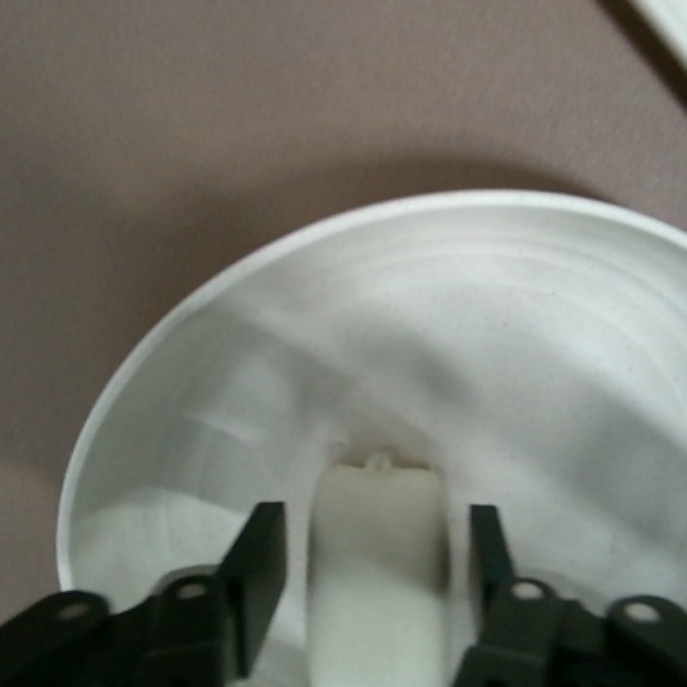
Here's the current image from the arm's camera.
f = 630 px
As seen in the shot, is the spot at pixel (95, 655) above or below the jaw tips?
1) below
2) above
1
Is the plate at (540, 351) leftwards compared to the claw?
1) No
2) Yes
1
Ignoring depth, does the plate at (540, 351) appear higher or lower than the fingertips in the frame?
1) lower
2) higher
2
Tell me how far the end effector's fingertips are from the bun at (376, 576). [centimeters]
1.6 cm.
